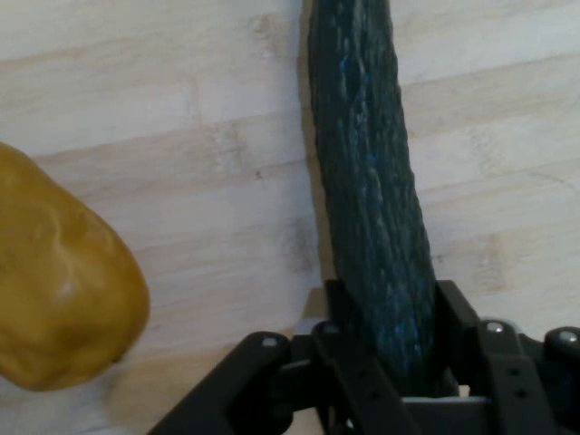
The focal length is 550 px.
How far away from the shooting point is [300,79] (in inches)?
9.69

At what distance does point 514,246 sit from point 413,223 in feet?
0.27

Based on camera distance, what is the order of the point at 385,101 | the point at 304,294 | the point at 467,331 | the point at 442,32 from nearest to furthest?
the point at 467,331
the point at 385,101
the point at 304,294
the point at 442,32

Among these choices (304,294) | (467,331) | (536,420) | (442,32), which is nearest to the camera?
(536,420)

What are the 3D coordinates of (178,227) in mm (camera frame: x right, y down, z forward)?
(-46, 5, 225)

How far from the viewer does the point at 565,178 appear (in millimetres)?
236

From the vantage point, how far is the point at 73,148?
233mm

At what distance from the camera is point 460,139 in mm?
240

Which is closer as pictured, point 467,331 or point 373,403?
point 373,403

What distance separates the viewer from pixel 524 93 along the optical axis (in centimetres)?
24.7

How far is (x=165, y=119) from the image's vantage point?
0.24 metres

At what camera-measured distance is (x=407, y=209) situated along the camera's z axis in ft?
0.54

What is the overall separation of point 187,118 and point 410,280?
0.13 metres

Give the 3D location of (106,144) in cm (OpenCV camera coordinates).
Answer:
(-7.8, -3.1, 23.4)

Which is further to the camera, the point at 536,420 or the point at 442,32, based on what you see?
the point at 442,32

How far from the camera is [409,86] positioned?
24.6 cm

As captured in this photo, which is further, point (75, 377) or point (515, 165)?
point (515, 165)

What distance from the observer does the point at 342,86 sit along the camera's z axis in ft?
0.56

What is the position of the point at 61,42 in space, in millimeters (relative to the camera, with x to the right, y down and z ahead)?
(-103, -78, 248)

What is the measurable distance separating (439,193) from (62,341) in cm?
15.5

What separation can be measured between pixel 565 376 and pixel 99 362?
13.7 cm

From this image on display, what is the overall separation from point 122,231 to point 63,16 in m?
0.11

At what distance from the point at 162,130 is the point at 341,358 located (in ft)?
0.50
